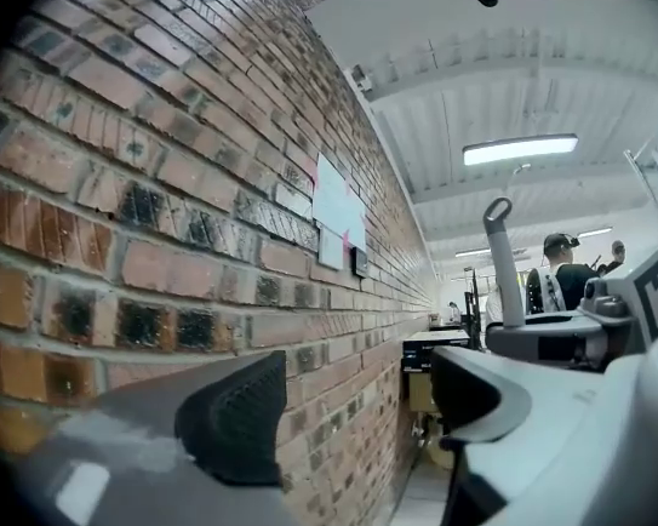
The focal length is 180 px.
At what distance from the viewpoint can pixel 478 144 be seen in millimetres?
1021

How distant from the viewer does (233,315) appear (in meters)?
0.234

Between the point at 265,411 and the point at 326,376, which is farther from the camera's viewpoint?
the point at 326,376

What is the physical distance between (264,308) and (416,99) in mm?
1803

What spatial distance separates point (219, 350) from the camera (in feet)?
0.682

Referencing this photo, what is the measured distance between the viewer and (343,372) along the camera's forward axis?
1.370 feet

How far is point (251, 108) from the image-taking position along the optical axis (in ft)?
0.916

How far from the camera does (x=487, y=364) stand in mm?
62

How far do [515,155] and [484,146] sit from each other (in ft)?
1.144

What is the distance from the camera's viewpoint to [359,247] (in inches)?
23.16

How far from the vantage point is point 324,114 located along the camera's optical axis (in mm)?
507

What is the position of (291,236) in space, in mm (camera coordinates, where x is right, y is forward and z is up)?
(-72, 346, 49)

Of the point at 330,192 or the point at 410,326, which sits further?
the point at 410,326

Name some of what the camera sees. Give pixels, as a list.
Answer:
- handle (502, 270)

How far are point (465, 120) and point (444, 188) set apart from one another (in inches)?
39.30

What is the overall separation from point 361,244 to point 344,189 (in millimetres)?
189

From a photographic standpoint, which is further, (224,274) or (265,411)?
(224,274)

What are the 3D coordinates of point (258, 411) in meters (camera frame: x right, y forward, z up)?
(-0.038, 0.077, -0.075)
